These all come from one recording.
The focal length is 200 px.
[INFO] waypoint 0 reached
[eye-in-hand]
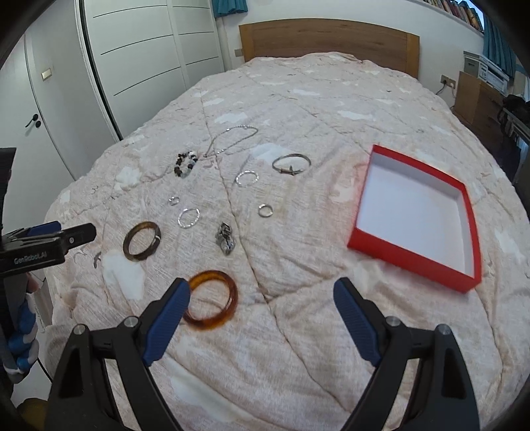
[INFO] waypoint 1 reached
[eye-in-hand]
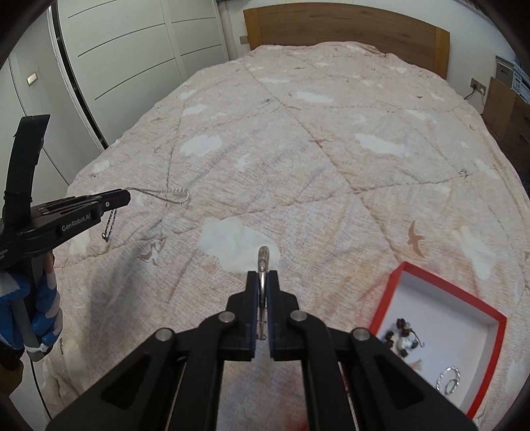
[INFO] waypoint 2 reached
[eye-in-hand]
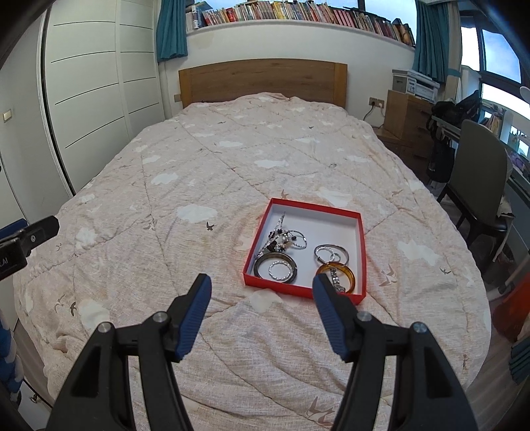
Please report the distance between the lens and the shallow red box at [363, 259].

13.4 inches.

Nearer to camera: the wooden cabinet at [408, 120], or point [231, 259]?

Point [231, 259].

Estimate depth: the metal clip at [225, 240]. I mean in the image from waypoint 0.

10.7 inches.

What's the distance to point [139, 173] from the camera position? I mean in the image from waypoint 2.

27.1 inches.

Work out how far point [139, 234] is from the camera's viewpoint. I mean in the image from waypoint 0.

11.8 inches.

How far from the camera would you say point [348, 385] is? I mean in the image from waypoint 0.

5.0 inches.

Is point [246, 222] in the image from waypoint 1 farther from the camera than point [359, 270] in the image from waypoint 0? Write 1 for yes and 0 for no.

1

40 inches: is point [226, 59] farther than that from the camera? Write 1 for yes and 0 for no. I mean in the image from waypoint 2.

1

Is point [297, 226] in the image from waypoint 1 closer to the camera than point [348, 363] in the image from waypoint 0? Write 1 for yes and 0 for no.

0

